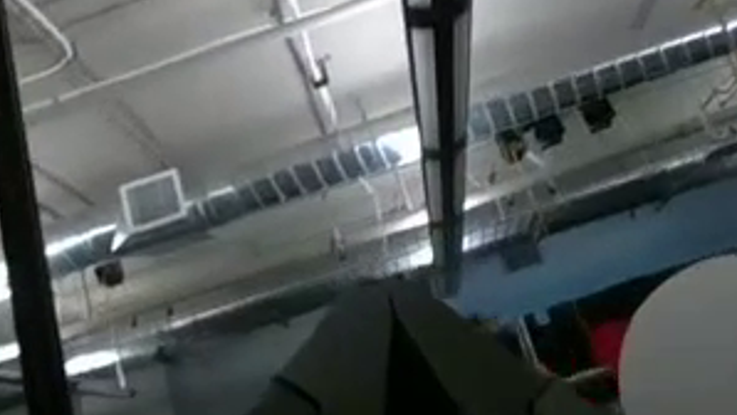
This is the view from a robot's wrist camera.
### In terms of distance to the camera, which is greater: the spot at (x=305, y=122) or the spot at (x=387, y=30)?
spot at (x=305, y=122)

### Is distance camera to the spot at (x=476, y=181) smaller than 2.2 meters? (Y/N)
N

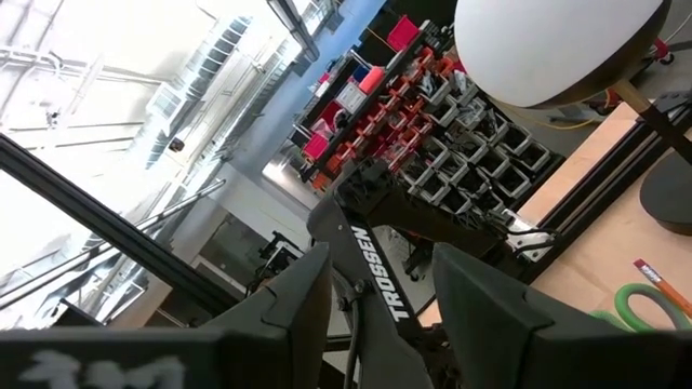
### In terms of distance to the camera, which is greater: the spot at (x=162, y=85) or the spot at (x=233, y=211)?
spot at (x=233, y=211)

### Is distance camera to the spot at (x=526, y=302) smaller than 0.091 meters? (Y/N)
Y

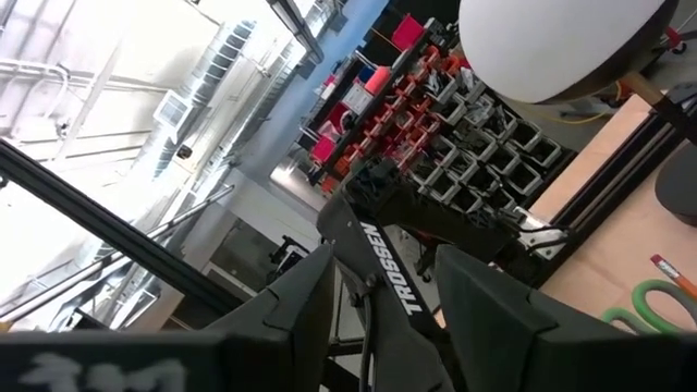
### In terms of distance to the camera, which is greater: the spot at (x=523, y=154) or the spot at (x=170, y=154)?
spot at (x=170, y=154)

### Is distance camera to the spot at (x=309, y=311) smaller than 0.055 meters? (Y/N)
N

